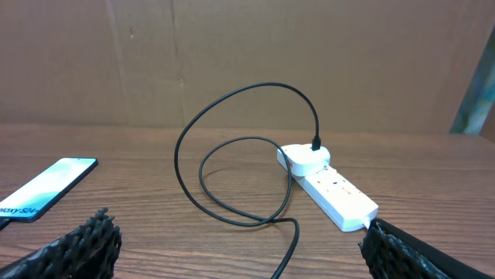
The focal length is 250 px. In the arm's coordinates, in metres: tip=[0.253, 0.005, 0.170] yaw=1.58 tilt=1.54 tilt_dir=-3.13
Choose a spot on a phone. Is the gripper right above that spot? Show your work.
Phone: pixel (29, 201)
Going straight down, the gripper lands: below the image
Error right in the image ≈ -0.319 m
Error up in the image ≈ 0.216 m
Image right, in the arm's axes = (cos(yaw), sin(yaw)) = (cos(1.58), sin(1.58)) = (-0.009, 1.000)
Image up, in the arm's axes = (-sin(yaw), cos(yaw)) = (-1.000, -0.009)
Move = error right × image right + error up × image up = -0.319 × (-0.009, 1.000) + 0.216 × (-1.000, -0.009) = (-0.213, -0.321) m
Goal = tip + move = (0.253, 0.005) + (-0.213, -0.321) = (0.040, -0.316) m
Distance to move = √((-0.213)² + (-0.321)²) = 0.385 m
Lined up (within 0.02 m)? 0.385 ≥ 0.02, so no
